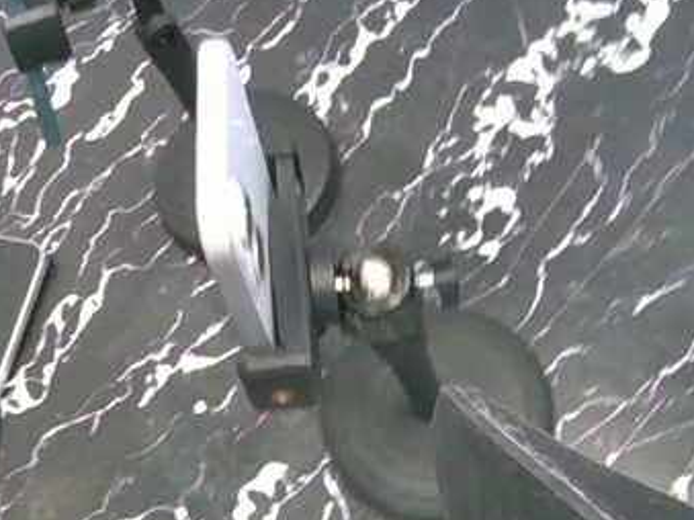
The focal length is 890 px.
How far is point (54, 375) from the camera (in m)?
0.525
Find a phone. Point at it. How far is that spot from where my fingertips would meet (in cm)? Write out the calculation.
Where the fingertips would meet: pixel (214, 408), depth ≈ 14.9 cm
Phone: pixel (232, 177), depth ≈ 23.0 cm
Ahead = object depth - fingertip depth = 23.0 - 14.9 = 8.1 cm
Right of the fingertips ≈ 0.4 cm
Down from the fingertips ≈ -4.9 cm
Total distance = √(ahead² + right² + down²) = √(8.1² + 0.4² + (-4.9)²) = 9.5 cm
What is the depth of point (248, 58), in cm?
56.7
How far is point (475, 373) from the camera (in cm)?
44.4
